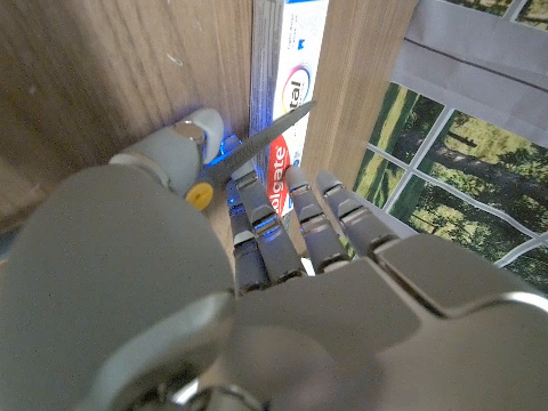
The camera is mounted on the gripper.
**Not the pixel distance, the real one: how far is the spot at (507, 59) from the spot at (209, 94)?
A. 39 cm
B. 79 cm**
A

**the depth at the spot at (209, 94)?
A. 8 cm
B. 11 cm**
B

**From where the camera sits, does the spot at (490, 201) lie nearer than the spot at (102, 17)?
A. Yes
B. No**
B

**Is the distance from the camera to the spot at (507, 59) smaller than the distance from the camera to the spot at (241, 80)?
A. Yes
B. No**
B

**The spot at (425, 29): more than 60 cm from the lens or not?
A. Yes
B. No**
B

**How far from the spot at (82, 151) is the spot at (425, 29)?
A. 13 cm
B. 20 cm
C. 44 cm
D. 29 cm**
C

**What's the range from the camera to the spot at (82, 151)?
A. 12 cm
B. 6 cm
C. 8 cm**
C

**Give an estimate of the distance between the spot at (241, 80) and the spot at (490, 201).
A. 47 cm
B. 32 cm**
A

